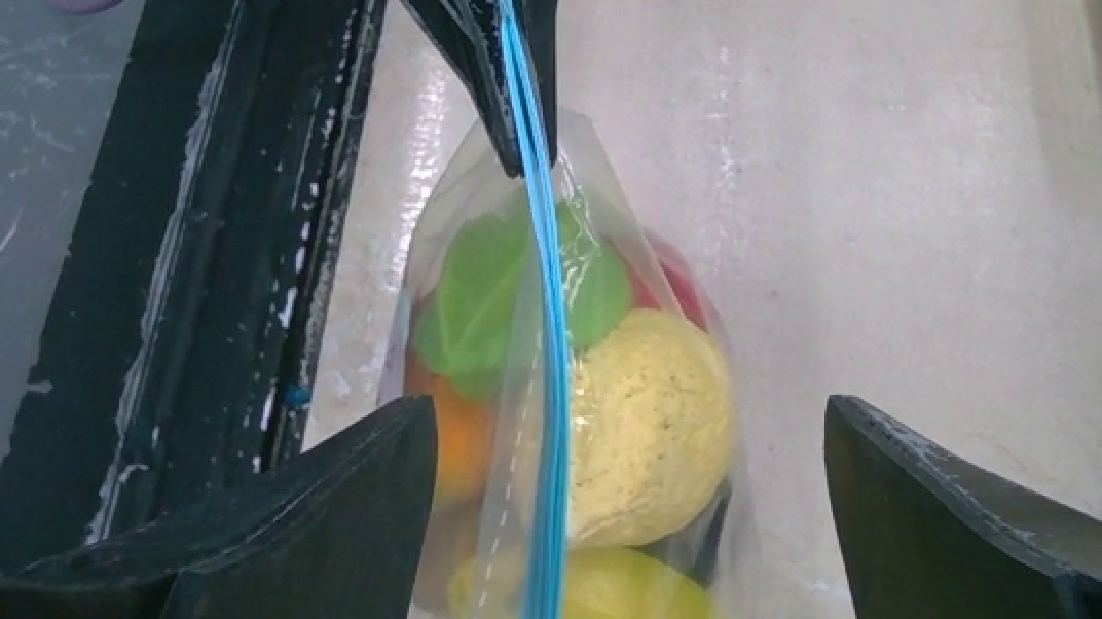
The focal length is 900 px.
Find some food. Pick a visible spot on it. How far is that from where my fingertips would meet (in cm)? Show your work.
Where the fingertips would meet: at (628, 408), depth ≈ 14.6 cm
Food: at (654, 408), depth ≈ 26.3 cm
Forward = object depth − fingertip depth = 26.3 − 14.6 = 11.7 cm
Right of the fingertips ≈ 0.6 cm
Down from the fingertips ≈ 2.9 cm
Distance = √(forward² + right² + down²) = √(11.7² + 0.6² + 2.9²) = 12.1 cm
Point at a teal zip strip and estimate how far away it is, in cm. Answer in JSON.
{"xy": [539, 617], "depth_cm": 17.4}
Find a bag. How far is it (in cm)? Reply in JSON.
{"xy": [648, 572], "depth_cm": 27.4}
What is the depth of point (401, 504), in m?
0.122
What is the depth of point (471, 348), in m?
0.246
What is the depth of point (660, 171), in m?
0.429
